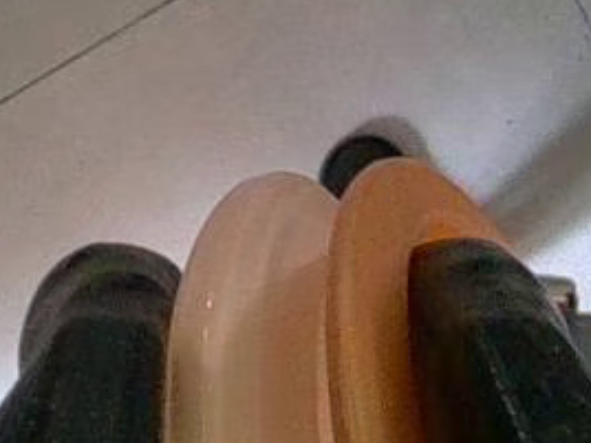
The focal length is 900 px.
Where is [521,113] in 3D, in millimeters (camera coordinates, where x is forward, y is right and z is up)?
(619, 150, 72)

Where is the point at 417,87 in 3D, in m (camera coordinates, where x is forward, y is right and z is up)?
(0.619, 0.081, 0.091)

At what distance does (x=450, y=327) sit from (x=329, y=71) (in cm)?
55.2

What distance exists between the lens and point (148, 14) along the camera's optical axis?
2.044ft

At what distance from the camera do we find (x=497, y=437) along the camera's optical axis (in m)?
0.069

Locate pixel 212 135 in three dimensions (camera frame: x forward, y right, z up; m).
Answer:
(0.638, -0.060, 0.061)

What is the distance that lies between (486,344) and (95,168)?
591 mm

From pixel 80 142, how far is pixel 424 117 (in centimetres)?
24.3

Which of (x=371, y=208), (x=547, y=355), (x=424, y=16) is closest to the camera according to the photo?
(x=547, y=355)

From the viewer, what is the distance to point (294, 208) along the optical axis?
0.106 meters

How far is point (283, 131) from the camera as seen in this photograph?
631mm

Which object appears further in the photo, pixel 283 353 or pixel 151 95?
pixel 151 95

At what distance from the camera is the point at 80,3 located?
0.620 m

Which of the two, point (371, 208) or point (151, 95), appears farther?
point (151, 95)

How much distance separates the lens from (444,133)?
0.627 meters

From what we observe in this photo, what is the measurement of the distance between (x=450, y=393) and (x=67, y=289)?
0.038m

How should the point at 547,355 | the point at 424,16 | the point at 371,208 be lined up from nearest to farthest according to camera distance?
the point at 547,355 < the point at 371,208 < the point at 424,16

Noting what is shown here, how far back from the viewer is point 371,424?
77mm

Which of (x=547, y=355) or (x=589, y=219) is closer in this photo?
(x=547, y=355)

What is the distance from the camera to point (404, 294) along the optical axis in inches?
3.69

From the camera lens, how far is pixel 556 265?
0.645 metres

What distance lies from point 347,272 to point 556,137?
566mm
